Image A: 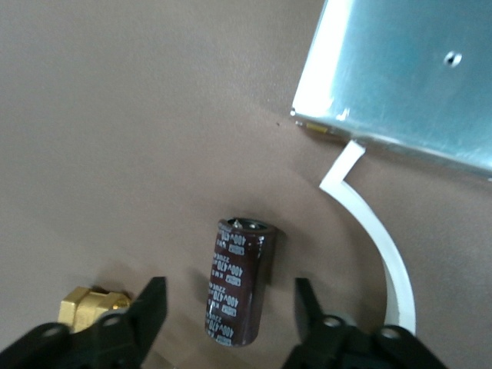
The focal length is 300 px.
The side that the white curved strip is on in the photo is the right.
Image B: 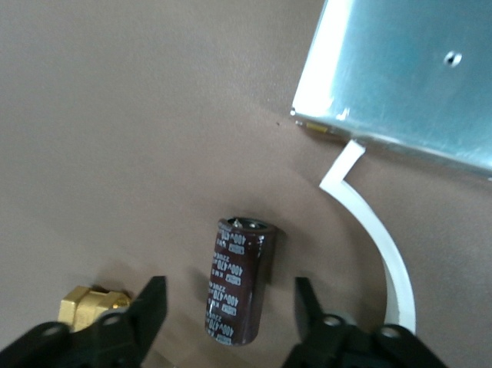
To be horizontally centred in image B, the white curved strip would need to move left.
